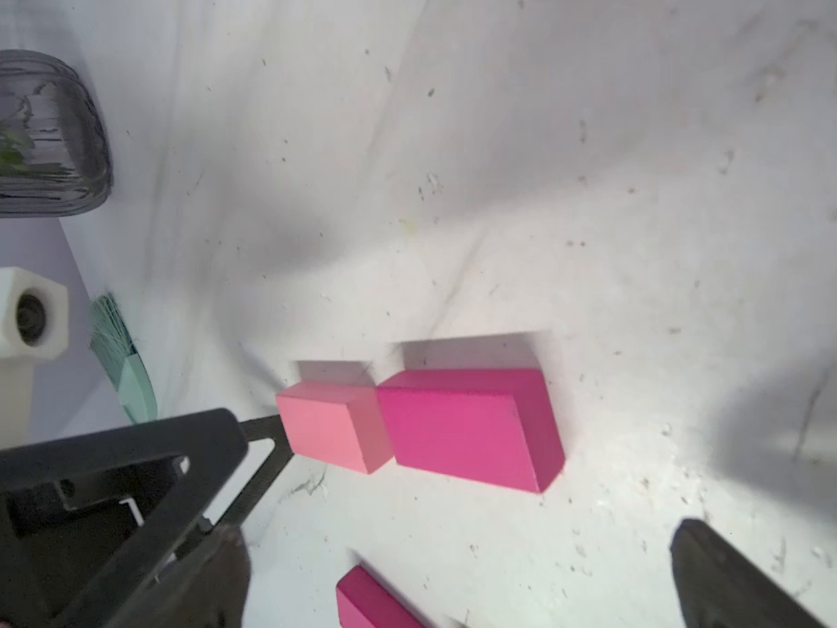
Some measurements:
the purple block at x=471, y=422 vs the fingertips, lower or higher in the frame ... higher
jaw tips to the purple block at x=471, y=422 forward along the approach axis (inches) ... 1.5
